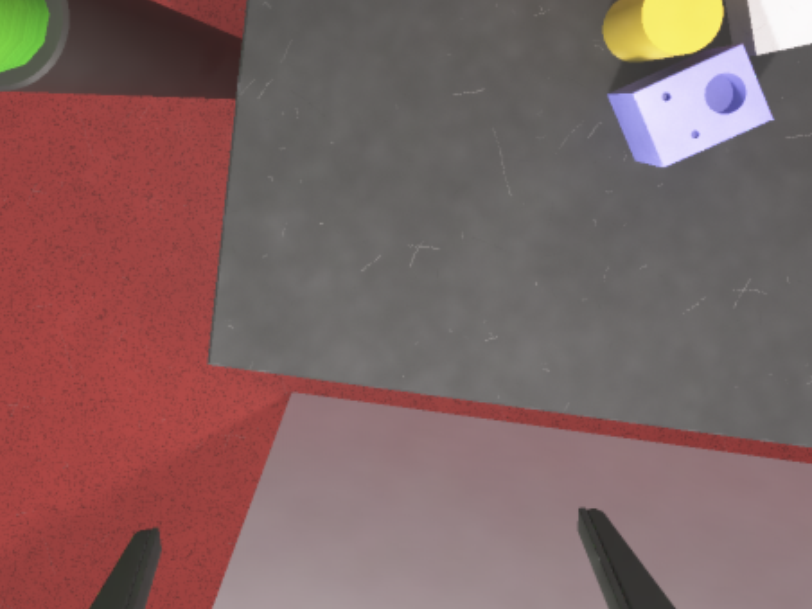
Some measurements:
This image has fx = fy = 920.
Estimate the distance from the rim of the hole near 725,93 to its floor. about 20 mm
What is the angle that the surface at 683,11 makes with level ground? about 0°
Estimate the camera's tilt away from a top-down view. about 12°
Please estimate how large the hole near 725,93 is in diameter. about 22 mm
